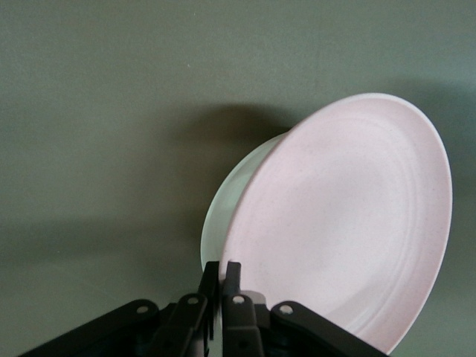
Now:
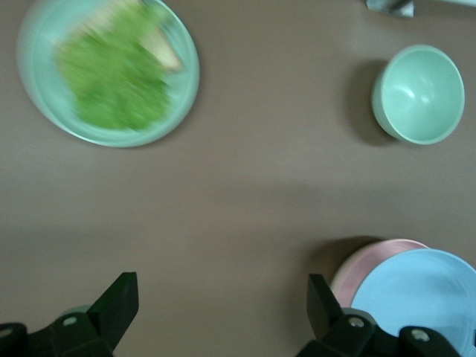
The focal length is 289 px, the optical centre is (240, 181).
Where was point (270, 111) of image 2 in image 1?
out of view
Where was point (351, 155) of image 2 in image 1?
out of view
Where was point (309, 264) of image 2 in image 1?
[170, 178]
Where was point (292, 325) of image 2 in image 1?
[149, 281]
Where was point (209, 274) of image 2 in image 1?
out of view
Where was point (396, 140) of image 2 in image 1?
out of view
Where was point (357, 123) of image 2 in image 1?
out of view
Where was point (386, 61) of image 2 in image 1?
out of view
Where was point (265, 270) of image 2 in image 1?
[77, 192]
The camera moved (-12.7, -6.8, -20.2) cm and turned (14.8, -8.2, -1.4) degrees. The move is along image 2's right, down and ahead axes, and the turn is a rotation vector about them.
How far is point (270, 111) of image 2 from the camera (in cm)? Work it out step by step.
Match in image 1: out of view, so can't triangulate
Depth: about 41.4 cm
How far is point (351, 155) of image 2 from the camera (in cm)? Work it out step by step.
Match in image 1: out of view, so can't triangulate
Depth: about 44.1 cm
